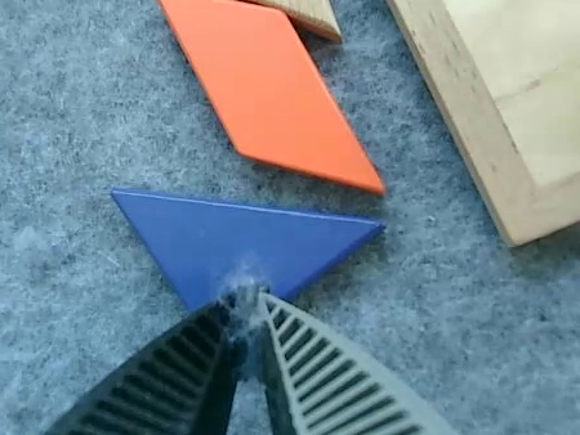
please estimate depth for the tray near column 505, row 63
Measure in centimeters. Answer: 13.2
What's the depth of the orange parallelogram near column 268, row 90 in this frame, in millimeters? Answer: 135
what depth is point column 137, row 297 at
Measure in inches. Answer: 5.7
